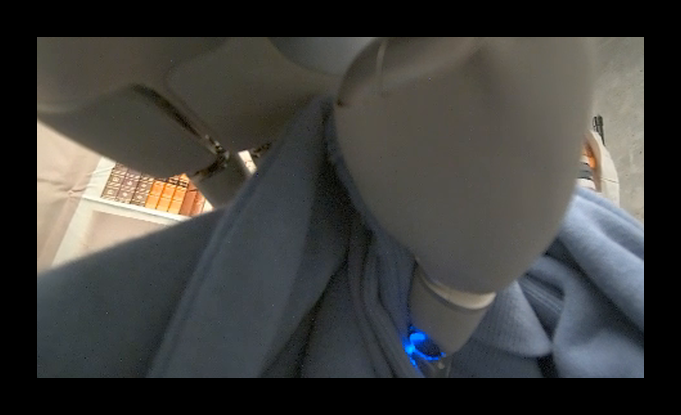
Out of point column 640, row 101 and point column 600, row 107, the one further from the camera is point column 600, row 107.
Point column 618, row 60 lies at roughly 0.936 m from the camera.
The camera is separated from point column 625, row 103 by 0.879 m.
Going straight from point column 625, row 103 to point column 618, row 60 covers 0.178 m.
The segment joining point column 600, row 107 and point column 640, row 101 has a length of 0.143 m.
